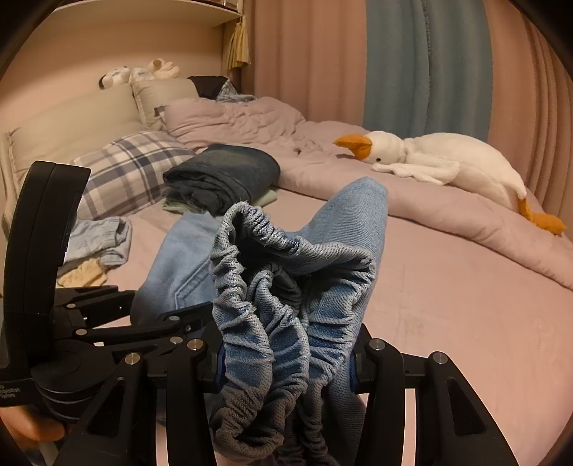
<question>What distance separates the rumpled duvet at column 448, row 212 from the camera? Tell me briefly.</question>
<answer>Roughly 0.404 m.</answer>
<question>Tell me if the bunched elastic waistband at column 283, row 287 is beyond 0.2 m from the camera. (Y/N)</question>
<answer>N</answer>
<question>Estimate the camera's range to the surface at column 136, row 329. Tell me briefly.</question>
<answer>Somewhere near 0.089 m.</answer>
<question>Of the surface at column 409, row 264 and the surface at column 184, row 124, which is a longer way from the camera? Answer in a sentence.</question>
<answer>I'd go with the surface at column 184, row 124.</answer>
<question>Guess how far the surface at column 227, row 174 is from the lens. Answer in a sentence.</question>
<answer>It's 0.427 m away.</answer>
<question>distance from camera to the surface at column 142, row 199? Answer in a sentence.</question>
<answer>It's 0.516 m away.</answer>
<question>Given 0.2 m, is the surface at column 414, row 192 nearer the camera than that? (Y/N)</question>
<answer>N</answer>
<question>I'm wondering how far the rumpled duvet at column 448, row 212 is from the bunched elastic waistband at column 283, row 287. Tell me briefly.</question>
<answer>About 0.495 m, straight-line.</answer>
